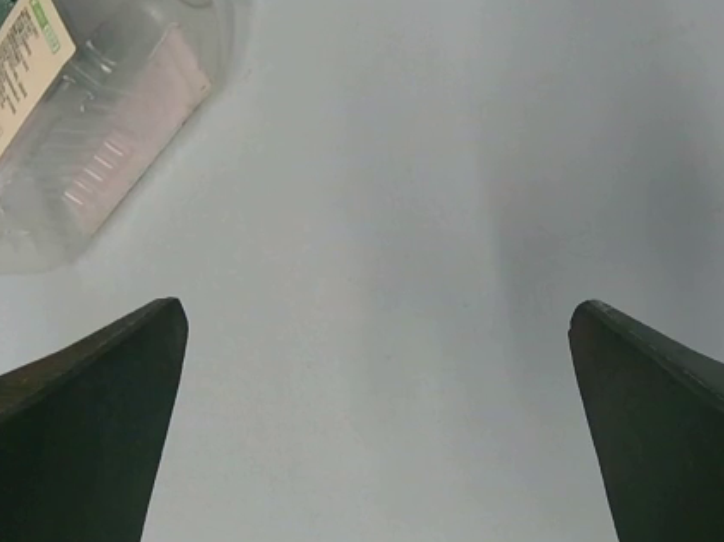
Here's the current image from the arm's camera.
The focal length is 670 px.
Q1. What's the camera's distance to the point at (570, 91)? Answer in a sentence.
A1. That's 25.4 cm.

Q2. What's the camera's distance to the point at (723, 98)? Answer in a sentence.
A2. That's 22.6 cm.

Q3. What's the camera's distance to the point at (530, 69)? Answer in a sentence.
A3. That's 26.2 cm.

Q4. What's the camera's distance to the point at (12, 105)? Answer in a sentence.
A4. That's 31.6 cm.

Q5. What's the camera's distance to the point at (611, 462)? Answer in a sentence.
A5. That's 12.5 cm.

